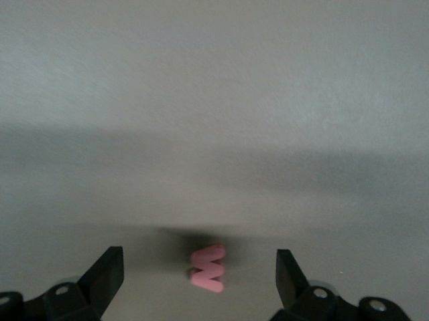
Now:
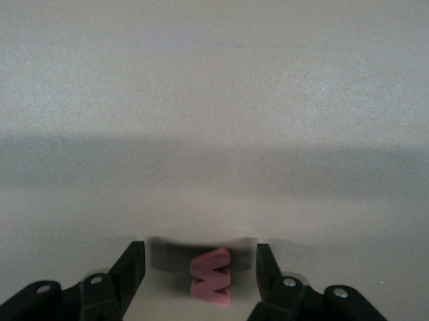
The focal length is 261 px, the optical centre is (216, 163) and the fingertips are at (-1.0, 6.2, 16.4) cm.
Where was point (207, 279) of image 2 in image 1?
[204, 269]
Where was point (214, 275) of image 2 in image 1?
[211, 266]
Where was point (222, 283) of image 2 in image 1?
[217, 273]
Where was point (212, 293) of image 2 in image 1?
[208, 280]
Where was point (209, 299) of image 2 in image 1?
[204, 285]
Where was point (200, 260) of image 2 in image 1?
[199, 253]
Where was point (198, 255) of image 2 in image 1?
[197, 249]
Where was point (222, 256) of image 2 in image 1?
[219, 251]
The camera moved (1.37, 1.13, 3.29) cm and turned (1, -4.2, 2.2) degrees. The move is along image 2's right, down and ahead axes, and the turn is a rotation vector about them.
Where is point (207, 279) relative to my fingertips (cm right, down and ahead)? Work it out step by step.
In image 1: (204, 269)
Lens distortion: small
Without the rotation = (204, 269) rotated by (-1, 4.2, -2.2) degrees = (227, 274)
Parallax in x = 227 − 207 = 20 px
Pixels from centre = 227 − 216 = 11 px
Depth = (focal length × move right − pixels from centre × move ahead) / parallax = (261 × 1.37 − 11 × 3.29) / 20 = (357.57 − 36.19) / 20 = 321.38 / 20 = 16.1 cm
Right of the camera = (x − centre x) × depth / focal length = (207 − 216) × 16.1 / 261 = -0.6 cm
Down from the camera = (y − centre y) × depth / focal length = (279 − 163) × 16.1 / 261 = 7.2 cm
From the fingertips = (right, down, depth) − fingertips = (-0.6, 7.2, 16.1) − (-1.0, 6.2, 16.4) = (0.4, 1.0, -0.3) cm
Would the fingertips close on that exact spot? yes
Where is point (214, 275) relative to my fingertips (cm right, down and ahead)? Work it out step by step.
In image 1: (211, 266)
Lens distortion: small
Without the rotation = (211, 266) rotated by (-1, 4.2, -2.2) degrees = (234, 271)
Parallax in x = 234 − 214 = 20 px
Pixels from centre = 234 − 216 = 18 px
Depth = (focal length × move right − pixels from centre × move ahead) / parallax = (261 × 1.37 − 18 × 3.29) / 20 = (357.57 − 59.22) / 20 = 298.35 / 20 = 14.9 cm
Right of the camera = (x − centre x) × depth / focal length = (214 − 216) × 14.9 / 261 = -0.1 cm
Down from the camera = (y − centre y) × depth / focal length = (275 − 163) × 14.9 / 261 = 6.4 cm
From the fingertips = (right, down, depth) − fingertips = (-0.1, 6.4, 14.9) − (-1.0, 6.2, 16.4) = (0.9, 0.2, -1.5) cm
Would the fingertips close on that exact spot? yes
